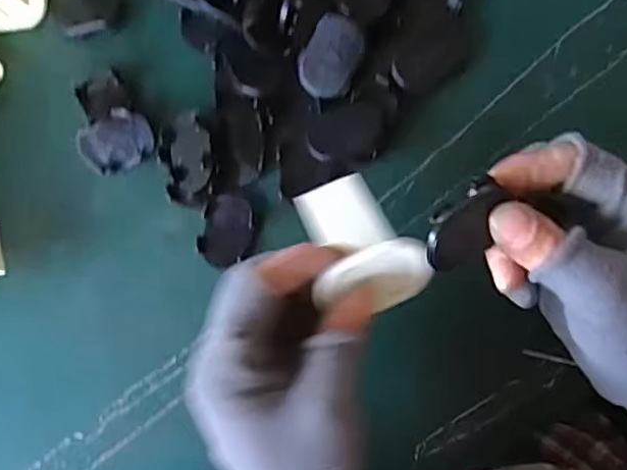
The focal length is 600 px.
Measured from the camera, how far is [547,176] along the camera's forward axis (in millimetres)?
241

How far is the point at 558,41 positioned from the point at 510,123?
0.053m

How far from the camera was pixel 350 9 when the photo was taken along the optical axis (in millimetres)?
344

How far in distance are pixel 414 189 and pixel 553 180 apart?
0.114m

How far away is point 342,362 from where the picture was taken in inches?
9.62

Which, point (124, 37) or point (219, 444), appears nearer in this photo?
point (219, 444)

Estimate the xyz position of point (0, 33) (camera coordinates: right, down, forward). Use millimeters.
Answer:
(-186, -119, 415)

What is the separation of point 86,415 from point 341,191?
20.9cm

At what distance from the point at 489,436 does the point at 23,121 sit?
0.335 meters

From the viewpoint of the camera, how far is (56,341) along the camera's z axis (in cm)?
37.9

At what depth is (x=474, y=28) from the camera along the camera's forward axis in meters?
0.349

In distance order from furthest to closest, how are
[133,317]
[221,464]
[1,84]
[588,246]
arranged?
[1,84], [133,317], [221,464], [588,246]

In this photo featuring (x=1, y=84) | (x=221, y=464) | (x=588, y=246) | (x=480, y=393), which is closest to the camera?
(x=588, y=246)

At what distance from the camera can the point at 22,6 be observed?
0.400 metres

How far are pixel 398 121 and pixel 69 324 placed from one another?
8.92 inches

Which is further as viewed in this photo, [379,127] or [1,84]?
[1,84]

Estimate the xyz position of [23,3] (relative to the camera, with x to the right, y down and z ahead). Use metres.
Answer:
(-0.165, -0.131, 0.398)

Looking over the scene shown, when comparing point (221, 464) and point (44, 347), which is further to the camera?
point (44, 347)

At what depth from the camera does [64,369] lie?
37.9 cm

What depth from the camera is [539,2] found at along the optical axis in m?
0.345

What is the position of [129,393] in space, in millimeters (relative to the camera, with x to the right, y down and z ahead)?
(-107, 94, 364)

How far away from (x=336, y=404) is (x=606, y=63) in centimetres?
24.4

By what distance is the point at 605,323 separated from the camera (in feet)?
0.757
